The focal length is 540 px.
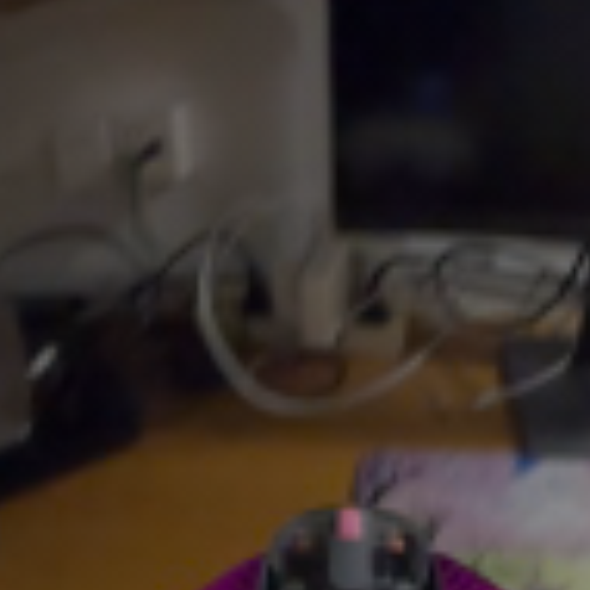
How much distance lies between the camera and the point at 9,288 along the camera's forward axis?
2.497ft

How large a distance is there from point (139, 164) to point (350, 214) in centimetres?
32.7

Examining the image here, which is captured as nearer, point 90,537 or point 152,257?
point 90,537

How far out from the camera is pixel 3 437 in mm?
413

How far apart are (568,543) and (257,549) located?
0.728ft

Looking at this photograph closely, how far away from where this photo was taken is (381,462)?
1.372 feet

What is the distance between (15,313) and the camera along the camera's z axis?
0.581 metres

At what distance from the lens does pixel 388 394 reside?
50.4cm

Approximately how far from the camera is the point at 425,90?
324 mm

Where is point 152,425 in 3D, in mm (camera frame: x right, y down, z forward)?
(-136, 118, 487)

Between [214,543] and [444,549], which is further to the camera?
[214,543]

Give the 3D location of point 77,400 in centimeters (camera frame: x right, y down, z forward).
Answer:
(-19.5, 8.8, 45.0)

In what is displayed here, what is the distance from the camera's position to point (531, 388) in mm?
469

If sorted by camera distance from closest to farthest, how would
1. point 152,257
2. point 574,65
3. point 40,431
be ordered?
point 574,65
point 40,431
point 152,257

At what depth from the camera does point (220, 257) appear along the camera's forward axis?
650 mm

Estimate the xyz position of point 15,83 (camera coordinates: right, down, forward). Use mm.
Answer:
(-378, -290, 615)

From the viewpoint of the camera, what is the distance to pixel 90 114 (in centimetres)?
62.4

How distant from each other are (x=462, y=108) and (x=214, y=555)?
0.346 m

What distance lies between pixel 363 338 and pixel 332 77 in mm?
298

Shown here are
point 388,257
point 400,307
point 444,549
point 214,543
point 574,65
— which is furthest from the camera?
point 400,307

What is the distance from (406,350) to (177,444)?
0.259 meters

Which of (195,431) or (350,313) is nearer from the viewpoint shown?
(195,431)

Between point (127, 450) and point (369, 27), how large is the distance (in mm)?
390
